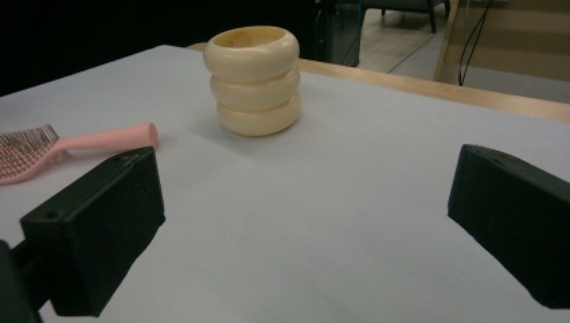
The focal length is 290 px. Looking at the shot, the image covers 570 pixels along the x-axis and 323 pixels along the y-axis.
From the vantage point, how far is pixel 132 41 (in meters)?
0.793

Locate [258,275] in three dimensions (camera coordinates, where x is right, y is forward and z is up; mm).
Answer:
(-18, 199, -78)

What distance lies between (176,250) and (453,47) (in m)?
1.527

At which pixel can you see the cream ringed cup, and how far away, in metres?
(256, 80), 0.292 metres

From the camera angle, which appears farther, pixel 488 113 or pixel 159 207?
pixel 488 113

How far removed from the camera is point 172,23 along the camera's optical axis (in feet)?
2.945

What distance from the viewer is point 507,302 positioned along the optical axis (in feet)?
0.559

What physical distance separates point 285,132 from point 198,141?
102mm

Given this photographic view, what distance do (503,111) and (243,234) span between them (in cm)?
36.3

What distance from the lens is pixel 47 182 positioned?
29.9 centimetres

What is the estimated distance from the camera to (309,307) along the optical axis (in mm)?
179

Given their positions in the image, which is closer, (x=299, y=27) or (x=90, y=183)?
(x=90, y=183)

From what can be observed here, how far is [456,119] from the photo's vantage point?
33.4 centimetres

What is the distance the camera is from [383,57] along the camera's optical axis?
2.464 m

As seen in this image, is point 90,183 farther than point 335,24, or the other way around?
point 335,24

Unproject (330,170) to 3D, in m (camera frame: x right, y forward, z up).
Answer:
(0.044, 0.281, -0.009)

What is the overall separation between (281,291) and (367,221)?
0.086m

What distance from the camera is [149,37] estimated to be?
2.740 feet
